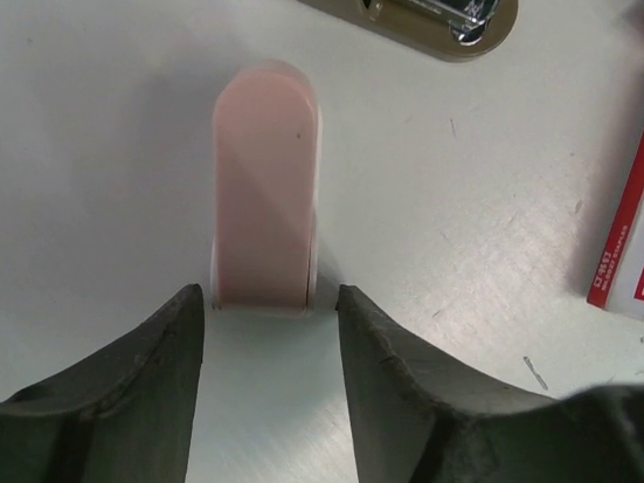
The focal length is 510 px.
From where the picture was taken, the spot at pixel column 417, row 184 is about 151 mm away.
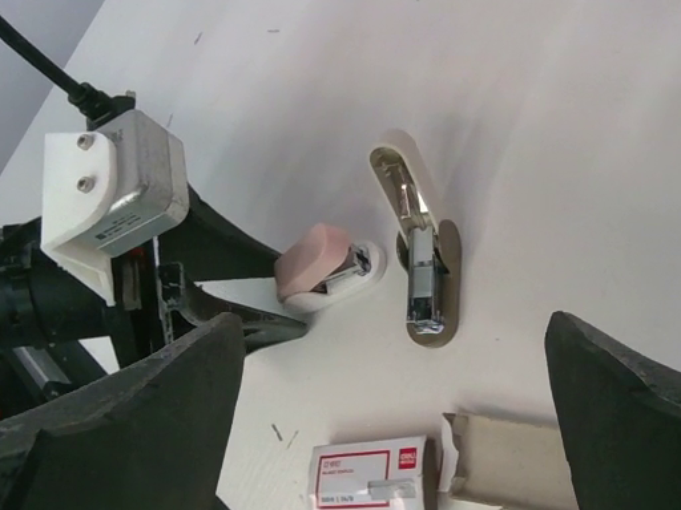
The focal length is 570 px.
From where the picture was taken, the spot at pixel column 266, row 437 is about 345 mm away.
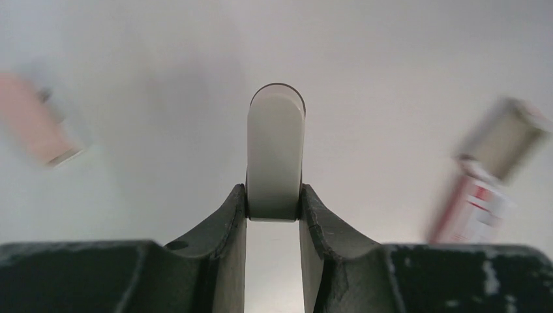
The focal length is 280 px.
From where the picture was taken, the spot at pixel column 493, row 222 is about 224 mm away.
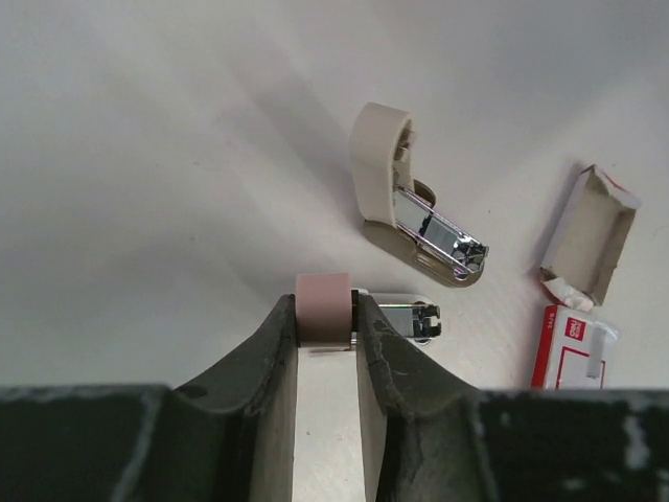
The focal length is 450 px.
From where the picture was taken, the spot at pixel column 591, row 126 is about 270 mm away.
